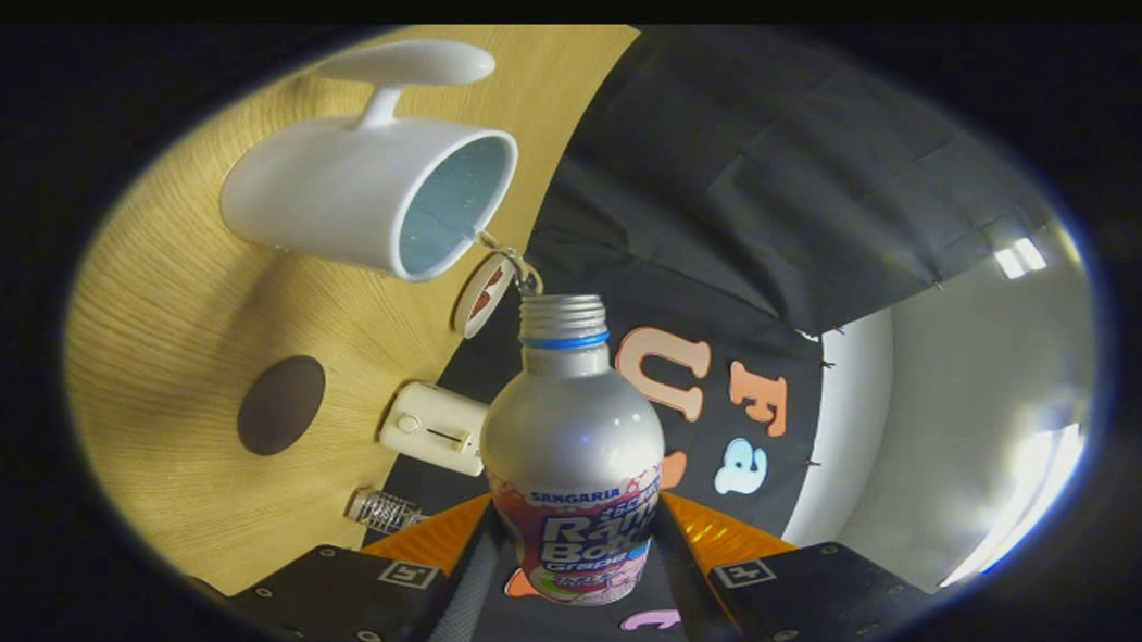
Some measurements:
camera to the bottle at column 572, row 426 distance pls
10.1 cm

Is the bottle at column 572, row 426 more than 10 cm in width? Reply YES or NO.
NO

